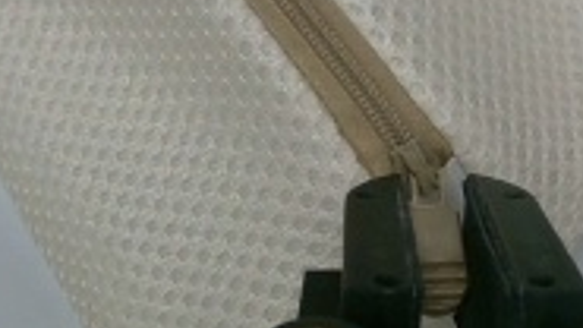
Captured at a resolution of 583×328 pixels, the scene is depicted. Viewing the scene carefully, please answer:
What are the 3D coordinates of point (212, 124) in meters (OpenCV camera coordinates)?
(-0.012, -0.006, 0.110)

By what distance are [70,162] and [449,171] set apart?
66mm

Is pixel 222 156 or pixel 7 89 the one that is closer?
pixel 222 156

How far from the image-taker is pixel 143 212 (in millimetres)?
114

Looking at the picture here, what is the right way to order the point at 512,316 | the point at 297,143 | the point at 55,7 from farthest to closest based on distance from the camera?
the point at 55,7 → the point at 297,143 → the point at 512,316

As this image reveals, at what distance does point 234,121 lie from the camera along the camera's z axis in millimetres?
107

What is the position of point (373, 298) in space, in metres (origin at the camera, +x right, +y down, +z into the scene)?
(0.009, 0.014, 0.072)

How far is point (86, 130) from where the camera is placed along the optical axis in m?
0.12

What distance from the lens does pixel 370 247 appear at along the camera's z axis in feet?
0.26

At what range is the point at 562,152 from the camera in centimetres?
10.9

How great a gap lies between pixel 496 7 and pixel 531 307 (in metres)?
0.06

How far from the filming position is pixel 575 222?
0.11 m

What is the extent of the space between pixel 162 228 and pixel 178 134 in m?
0.01

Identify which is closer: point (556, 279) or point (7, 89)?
point (556, 279)

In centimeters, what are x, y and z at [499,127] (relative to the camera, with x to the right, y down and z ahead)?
(3.3, -0.6, 10.6)

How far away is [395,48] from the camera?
0.339 feet

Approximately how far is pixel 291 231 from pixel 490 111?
3.6 centimetres

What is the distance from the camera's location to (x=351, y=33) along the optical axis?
4.05 inches

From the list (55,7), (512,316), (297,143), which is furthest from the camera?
(55,7)

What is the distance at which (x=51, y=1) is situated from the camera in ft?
0.43

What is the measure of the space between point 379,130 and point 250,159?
2.1 cm

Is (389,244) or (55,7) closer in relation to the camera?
(389,244)
